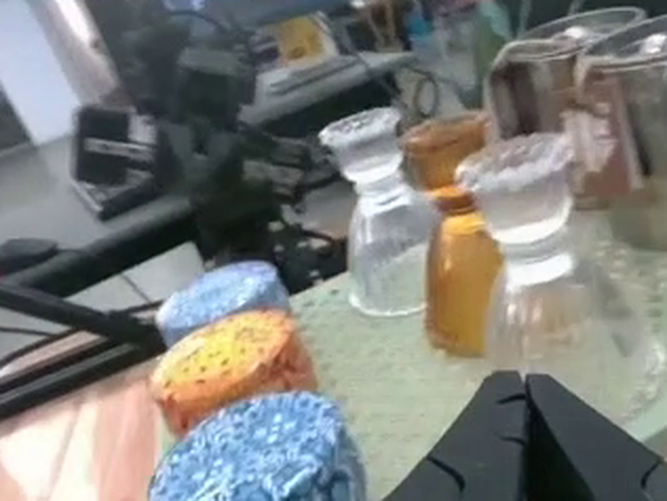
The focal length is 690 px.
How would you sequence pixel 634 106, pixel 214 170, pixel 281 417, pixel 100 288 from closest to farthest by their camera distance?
pixel 281 417
pixel 634 106
pixel 214 170
pixel 100 288

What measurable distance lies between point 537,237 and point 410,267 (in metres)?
0.147

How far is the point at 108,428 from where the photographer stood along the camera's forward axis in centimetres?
68.3

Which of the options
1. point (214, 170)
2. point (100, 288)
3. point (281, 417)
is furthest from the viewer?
point (100, 288)

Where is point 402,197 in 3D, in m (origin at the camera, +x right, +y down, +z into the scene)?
(0.037, -0.027, 0.353)

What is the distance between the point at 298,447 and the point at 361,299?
163mm

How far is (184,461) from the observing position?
0.731 feet

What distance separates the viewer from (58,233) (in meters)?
1.125

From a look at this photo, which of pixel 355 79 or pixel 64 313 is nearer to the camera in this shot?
pixel 64 313

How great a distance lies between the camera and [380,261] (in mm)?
360

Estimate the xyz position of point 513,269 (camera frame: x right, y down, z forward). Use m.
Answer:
(0.062, 0.006, 0.225)

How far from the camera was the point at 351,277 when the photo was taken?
376 millimetres

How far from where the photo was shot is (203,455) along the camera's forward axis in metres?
0.224

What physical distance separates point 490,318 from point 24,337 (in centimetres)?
72.8

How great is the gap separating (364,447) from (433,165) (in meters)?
0.116

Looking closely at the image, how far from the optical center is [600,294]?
227mm

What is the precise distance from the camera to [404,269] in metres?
0.357

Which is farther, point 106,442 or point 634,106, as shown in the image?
point 106,442

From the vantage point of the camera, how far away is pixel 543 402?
87 mm

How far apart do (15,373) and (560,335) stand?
74.3cm

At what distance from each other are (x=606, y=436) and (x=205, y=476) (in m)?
0.161

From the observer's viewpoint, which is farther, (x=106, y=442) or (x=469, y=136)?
(x=106, y=442)

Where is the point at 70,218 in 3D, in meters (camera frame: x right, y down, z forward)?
(-0.407, -0.048, 1.176)
